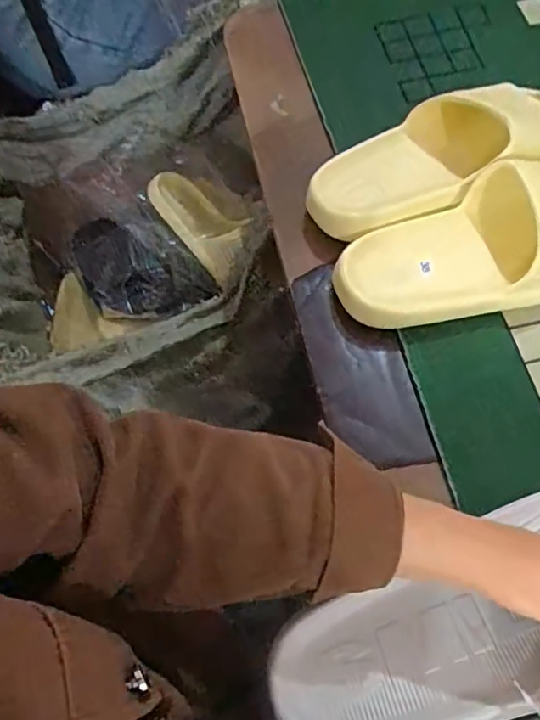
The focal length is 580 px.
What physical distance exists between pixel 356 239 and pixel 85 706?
0.35 metres

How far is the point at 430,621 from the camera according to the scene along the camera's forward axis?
12.96 inches

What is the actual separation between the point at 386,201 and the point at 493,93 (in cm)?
14.9

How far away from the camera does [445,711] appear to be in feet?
0.98

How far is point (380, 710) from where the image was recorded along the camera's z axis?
0.31 meters

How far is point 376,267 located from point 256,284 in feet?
0.83

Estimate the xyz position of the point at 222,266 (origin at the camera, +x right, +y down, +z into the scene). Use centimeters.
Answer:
(-6.6, -13.3, 83.9)

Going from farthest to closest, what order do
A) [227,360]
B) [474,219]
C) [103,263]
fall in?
[103,263] > [227,360] > [474,219]

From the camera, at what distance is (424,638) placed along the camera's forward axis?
326 millimetres

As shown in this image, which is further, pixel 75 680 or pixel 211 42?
pixel 211 42

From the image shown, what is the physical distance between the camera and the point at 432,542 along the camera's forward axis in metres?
0.28

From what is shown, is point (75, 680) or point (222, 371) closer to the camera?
point (75, 680)

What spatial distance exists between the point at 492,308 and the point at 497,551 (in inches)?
8.31

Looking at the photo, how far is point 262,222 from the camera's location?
27.04 inches

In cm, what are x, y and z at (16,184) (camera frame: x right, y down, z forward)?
(-38.7, -26.7, 92.1)

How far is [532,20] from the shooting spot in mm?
624

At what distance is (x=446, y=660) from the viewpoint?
0.32 m

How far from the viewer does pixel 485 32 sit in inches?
24.24

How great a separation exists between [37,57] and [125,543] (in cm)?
87.7

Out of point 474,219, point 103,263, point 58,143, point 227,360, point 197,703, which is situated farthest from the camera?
point 58,143

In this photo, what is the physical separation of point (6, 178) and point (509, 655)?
92.2 cm

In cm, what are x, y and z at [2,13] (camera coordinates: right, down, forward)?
(-36.9, -47.9, 85.0)

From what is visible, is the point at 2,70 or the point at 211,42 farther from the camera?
the point at 2,70
